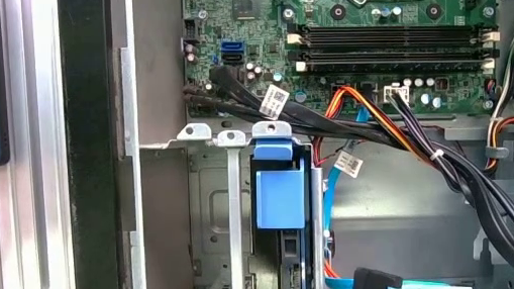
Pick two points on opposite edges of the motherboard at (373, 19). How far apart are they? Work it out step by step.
True size ≈ 24.1 cm
Endpoints: (184, 19), (495, 19)
Size in pixels = 495 - 184 = 311 px
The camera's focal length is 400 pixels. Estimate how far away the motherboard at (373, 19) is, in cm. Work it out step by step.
Distance from the camera = focal length × true size / size in pixels = 400 × 24.1 / 311 = 31.0 cm
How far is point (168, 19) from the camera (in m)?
0.270
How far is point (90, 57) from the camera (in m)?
0.156
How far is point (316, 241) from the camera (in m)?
0.192
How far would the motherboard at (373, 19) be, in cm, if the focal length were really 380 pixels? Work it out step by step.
Distance from the camera = focal length × true size / size in pixels = 380 × 24.1 / 311 = 29.4 cm
